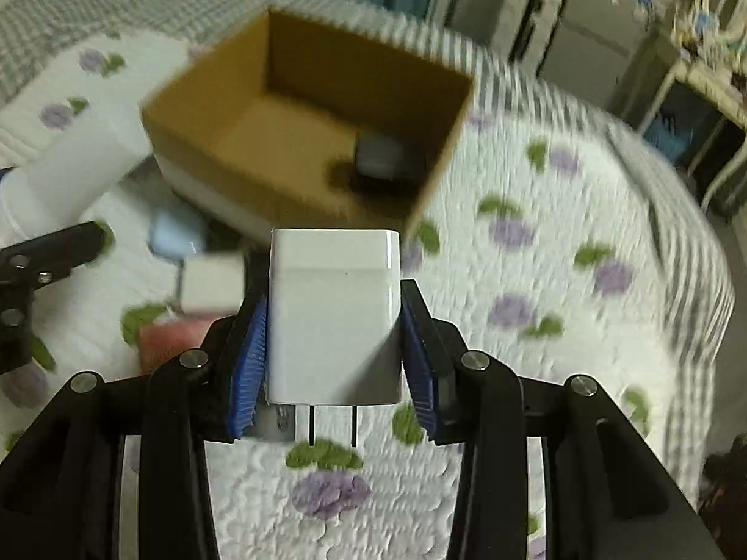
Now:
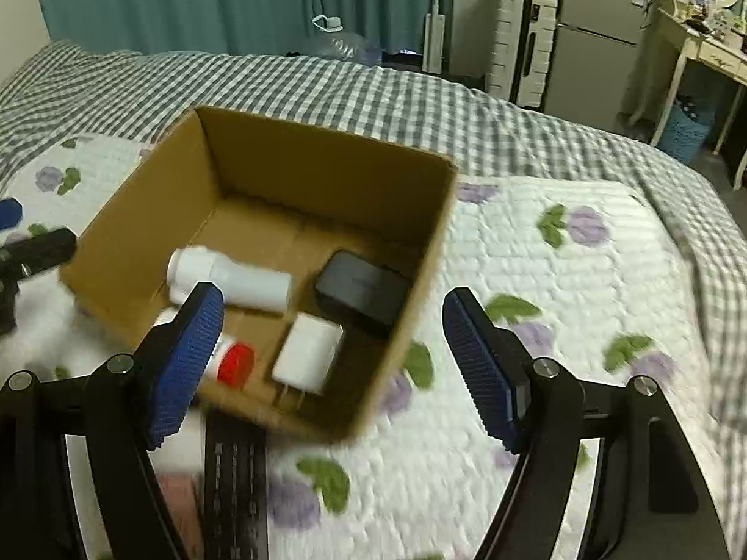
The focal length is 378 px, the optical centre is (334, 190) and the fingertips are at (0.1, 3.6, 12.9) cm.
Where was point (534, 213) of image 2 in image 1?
[523, 142]
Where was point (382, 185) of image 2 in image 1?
[413, 91]
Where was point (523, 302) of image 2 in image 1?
[510, 204]
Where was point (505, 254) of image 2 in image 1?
[498, 167]
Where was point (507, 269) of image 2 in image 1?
[499, 179]
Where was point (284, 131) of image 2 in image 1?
[343, 36]
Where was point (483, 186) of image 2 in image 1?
[484, 115]
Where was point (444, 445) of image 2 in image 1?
[447, 301]
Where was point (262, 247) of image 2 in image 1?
[301, 132]
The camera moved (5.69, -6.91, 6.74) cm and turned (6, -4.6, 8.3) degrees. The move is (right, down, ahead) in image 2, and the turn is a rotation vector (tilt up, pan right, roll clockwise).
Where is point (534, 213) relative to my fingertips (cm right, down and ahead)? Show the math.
Match in image 1: (523, 142)
Lens distortion: too large to triangulate
Estimated depth ≈ 31.4 cm
Right of the camera ≈ 18.6 cm
Down from the camera ≈ 2.1 cm
Offset = (right, down, depth) − fingertips = (18.6, 2.1, 31.4) − (0.1, 3.6, 12.9) = (18.5, -1.5, 18.5) cm
Would the fingertips close on that exact spot? no
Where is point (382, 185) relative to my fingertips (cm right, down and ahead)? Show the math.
Match in image 1: (413, 91)
Lens distortion: too large to triangulate
Estimated depth ≈ 28.4 cm
Right of the camera = (x − centre x) × depth / focal length = (382 − 334) × 28.4 / 378 = 3.6 cm
Down from the camera = (y − centre y) × depth / focal length = (185 − 190) × 28.4 / 378 = -0.4 cm
Offset = (right, down, depth) − fingertips = (3.6, -0.4, 28.4) − (0.1, 3.6, 12.9) = (3.5, -4.0, 15.5) cm
Would the fingertips close on that exact spot? no
